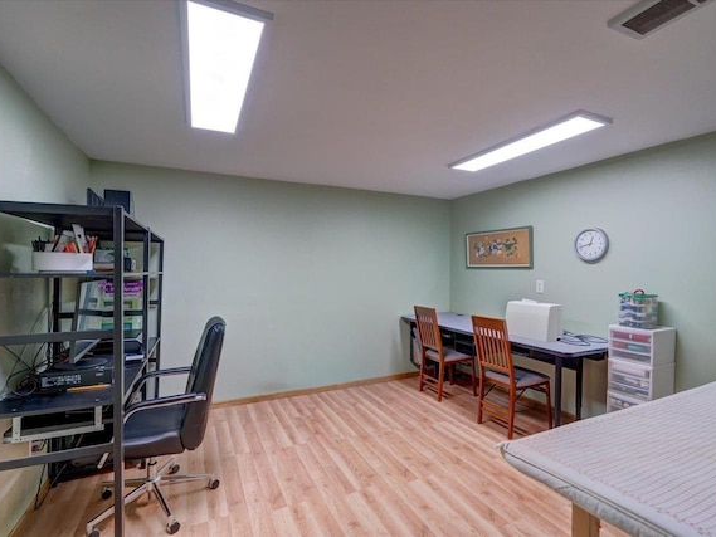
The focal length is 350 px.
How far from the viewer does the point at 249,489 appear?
83.9 inches

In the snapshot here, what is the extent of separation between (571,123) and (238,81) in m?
1.93

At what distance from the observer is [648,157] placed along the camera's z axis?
254 centimetres

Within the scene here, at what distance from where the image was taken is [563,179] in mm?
3148

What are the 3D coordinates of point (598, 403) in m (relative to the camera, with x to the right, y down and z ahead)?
(1.97, 1.10, 2.80)

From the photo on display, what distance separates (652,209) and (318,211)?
290 centimetres

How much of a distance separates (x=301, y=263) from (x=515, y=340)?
7.17ft

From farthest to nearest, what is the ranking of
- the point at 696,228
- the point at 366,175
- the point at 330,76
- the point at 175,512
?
1. the point at 366,175
2. the point at 696,228
3. the point at 175,512
4. the point at 330,76

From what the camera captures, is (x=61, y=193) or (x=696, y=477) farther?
(x=61, y=193)

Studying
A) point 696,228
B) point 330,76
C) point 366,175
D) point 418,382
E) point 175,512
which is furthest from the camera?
point 418,382

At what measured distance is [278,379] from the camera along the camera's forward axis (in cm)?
361

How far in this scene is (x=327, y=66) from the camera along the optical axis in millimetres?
1539

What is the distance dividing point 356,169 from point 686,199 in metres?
2.45

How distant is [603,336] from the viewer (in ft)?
9.28

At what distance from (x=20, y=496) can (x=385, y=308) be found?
10.4 feet

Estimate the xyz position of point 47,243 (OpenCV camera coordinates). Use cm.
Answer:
(-141, -11, 162)

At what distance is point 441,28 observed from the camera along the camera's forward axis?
129cm

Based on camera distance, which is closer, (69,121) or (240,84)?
(240,84)

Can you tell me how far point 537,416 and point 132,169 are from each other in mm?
4166

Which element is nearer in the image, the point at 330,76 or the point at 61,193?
the point at 330,76

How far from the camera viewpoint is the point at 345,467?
236 cm

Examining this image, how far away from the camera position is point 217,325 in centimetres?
196

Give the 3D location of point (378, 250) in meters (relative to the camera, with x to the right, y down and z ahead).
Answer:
(0.24, -0.21, 4.11)
